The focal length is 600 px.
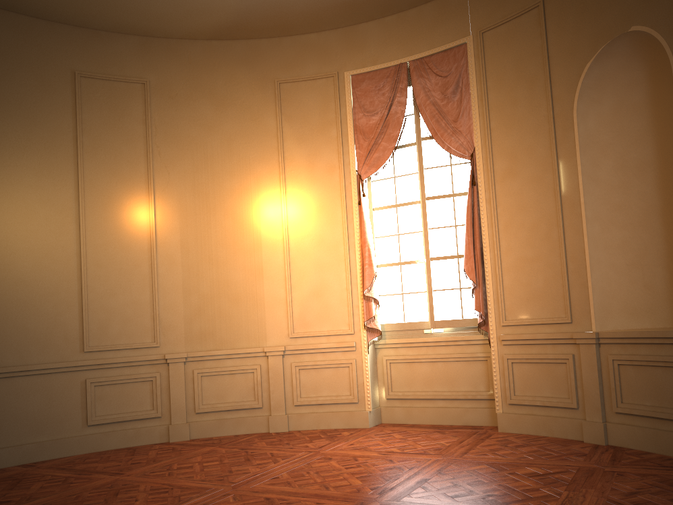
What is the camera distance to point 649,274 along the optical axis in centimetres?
472

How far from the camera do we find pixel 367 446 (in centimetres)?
514

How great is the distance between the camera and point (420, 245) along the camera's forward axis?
20.4ft

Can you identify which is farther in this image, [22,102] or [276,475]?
[22,102]

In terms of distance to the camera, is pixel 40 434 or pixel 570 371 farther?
pixel 40 434

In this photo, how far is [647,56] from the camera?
4.66 meters

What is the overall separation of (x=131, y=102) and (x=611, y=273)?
500 centimetres

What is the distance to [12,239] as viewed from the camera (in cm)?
570

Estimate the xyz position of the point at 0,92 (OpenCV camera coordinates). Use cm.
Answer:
(-314, -150, 582)

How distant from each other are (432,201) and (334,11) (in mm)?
2186

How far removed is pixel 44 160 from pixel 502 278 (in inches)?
178

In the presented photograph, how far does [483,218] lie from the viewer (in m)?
5.61

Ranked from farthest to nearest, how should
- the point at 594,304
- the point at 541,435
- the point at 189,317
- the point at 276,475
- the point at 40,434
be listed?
1. the point at 189,317
2. the point at 40,434
3. the point at 541,435
4. the point at 594,304
5. the point at 276,475

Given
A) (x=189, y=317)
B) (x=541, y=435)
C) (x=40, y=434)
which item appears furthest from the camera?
(x=189, y=317)

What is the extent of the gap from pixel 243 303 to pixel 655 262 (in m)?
3.95

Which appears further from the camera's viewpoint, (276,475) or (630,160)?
(630,160)

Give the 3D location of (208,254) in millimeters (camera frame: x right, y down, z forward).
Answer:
(-1361, 24, 6419)

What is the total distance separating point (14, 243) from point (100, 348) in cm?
125

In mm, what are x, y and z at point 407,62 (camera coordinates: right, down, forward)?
(737, -1960, 6244)

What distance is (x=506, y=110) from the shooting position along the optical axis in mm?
5495

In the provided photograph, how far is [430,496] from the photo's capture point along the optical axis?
3.56 metres

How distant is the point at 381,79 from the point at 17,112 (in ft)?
11.7

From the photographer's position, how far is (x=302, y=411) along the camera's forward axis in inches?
246
